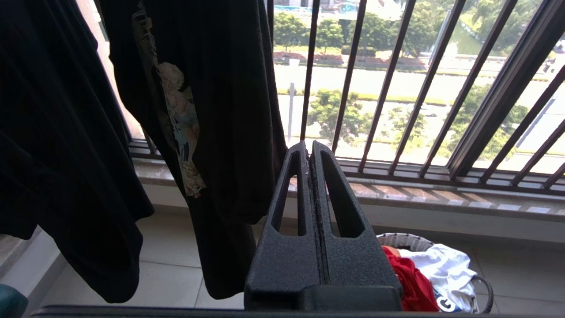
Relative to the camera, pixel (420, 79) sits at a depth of 0.93 m.
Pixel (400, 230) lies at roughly 1.31 m from the camera.
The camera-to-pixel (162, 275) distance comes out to 1.21 m.
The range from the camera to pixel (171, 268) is 1.23 m.
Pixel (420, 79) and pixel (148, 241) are 1.29 m apart.
